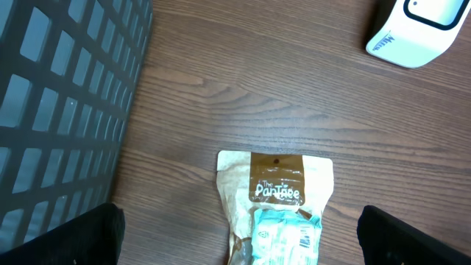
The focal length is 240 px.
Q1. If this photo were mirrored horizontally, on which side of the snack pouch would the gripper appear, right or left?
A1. Right.

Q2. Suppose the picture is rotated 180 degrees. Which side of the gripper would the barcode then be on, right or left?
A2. Left.

